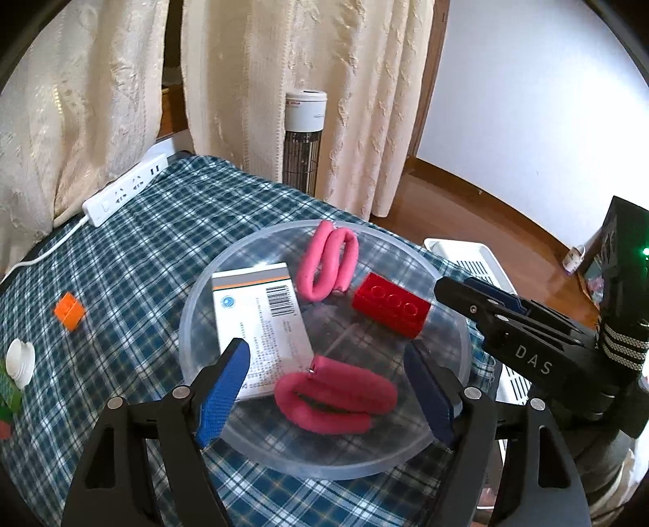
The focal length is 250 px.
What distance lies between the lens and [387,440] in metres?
0.147

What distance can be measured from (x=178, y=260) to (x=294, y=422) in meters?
0.206

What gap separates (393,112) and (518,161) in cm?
149.8

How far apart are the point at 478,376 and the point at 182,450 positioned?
0.223 m

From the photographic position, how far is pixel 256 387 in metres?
0.144

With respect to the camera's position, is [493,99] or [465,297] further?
[493,99]

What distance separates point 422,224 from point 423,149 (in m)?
1.026

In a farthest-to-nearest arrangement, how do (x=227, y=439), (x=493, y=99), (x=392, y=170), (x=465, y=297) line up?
(x=493, y=99) → (x=392, y=170) → (x=465, y=297) → (x=227, y=439)

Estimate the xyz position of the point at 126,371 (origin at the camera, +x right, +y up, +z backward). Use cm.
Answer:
(-17.0, -8.3, -15.2)

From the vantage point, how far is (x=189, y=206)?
311mm

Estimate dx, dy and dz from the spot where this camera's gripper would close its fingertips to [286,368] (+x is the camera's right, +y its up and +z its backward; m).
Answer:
(-0.025, -0.027, -0.025)

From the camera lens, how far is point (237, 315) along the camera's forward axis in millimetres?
172

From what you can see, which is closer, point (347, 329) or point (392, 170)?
point (347, 329)

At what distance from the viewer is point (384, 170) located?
1.284m

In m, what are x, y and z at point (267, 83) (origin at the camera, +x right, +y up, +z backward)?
(-0.112, 0.372, -0.373)

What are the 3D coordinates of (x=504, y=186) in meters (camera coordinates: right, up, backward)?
(1.682, 0.821, -1.793)

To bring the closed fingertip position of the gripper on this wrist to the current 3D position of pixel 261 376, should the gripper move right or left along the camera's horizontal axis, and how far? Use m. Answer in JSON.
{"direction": "left", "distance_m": 0.041}

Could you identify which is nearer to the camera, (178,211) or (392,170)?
(178,211)

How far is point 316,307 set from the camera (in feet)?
0.724

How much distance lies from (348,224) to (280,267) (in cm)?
9.0

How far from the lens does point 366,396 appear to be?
0.151 meters

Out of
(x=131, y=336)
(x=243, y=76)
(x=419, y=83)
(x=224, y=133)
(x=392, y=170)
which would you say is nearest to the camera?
(x=131, y=336)

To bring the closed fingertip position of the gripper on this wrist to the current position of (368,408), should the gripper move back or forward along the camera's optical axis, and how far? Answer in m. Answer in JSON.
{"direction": "forward", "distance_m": 0.020}

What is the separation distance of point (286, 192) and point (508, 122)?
2307mm

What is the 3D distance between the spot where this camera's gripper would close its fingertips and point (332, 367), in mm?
27

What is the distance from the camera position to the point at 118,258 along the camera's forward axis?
0.764 feet

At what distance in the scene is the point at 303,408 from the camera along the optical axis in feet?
0.462
